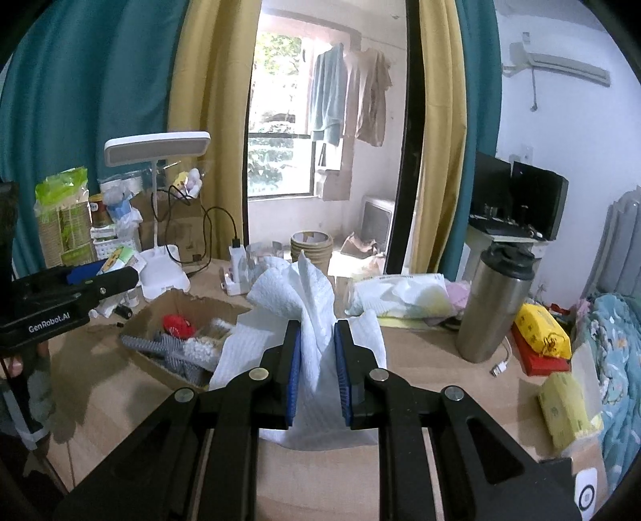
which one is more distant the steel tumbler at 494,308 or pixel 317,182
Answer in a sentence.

My answer is pixel 317,182.

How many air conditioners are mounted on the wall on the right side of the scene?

There is one air conditioner mounted on the wall.

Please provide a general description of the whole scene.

A black gripper extends over a cluttered wooden table that holds a crumpled white cloth or paper towel, a cardboard box of small items, a lamp and a metal flask. Behind the table, teal and yellow curtains frame a view of a bright window with hanging garments. Dark monitors and a bed with blue patterned bedding are visible on the right.

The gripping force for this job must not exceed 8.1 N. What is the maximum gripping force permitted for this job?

8.1 N

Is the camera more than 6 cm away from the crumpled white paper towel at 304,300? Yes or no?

yes

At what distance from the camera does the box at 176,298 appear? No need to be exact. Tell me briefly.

Depth: 33 cm.

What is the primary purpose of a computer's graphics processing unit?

A graphics processing unit primarily performs the calculations needed to render images and video.

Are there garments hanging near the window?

Yes, garments are hanging near the window.

